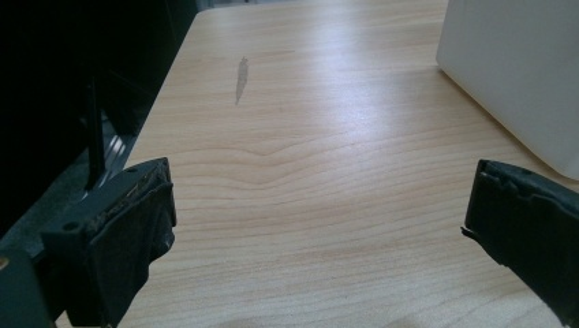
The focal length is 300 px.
[request] What's the depth to the spot at pixel (463, 122)?
[reply] It's about 0.206 m away.
[request] Report the depth value at the spot at pixel (75, 29).
[reply] That's 1.021 m.
[request] Can you tell me whether the spot at pixel (325, 59) or the spot at pixel (429, 215) is closer to the camera?
[reply] Going with the spot at pixel (429, 215).
[request] From the camera, how far is the spot at pixel (523, 97)?
[reply] The spot at pixel (523, 97) sits about 0.176 m away.
